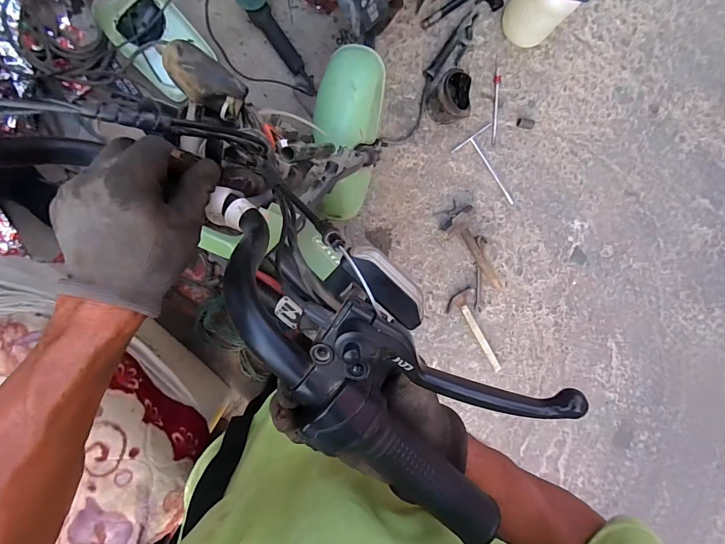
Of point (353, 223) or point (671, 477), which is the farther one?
point (671, 477)

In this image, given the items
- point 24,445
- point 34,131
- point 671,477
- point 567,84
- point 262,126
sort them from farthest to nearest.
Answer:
point 671,477 → point 567,84 → point 34,131 → point 262,126 → point 24,445

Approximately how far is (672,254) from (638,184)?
1.030ft

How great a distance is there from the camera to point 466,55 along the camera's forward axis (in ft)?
4.350

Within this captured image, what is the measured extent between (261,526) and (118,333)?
0.572 feet

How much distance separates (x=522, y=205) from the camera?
1373 millimetres

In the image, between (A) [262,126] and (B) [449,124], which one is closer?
(A) [262,126]

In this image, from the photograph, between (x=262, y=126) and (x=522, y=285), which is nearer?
(x=262, y=126)

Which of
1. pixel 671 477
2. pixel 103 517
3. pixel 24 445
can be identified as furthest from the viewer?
pixel 671 477

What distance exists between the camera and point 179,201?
11.15 inches

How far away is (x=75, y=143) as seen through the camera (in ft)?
1.039

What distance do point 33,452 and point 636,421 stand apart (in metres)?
1.857

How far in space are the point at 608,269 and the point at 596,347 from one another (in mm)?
302

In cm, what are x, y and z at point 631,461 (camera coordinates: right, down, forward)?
(107.4, 75.8, 149.6)

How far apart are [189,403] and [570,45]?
168.2 centimetres

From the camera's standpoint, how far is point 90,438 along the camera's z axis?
55.6 centimetres

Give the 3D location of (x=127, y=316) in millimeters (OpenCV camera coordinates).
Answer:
(-161, 30, 256)

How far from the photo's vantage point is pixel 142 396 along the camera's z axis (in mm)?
631

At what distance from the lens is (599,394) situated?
1.457m

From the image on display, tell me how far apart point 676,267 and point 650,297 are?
0.541 feet

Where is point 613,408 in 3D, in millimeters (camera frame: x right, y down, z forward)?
(984, 532, 1465)

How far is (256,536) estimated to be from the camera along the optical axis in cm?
26.9

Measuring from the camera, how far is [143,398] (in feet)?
2.066
